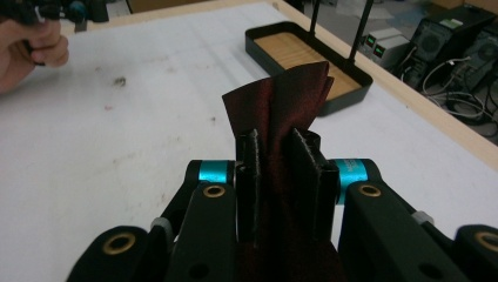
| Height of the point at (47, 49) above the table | 5.8 centimeters. |
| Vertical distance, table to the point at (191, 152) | 0.0 centimeters. |
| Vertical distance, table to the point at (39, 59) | 4.9 centimeters. |
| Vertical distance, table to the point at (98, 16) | 10.4 centimeters. |
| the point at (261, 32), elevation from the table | 2.2 centimeters. |
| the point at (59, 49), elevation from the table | 5.5 centimeters. |
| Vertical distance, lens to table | 22.4 centimeters. |
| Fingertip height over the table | 13.5 centimeters. |
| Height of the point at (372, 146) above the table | 0.0 centimeters. |
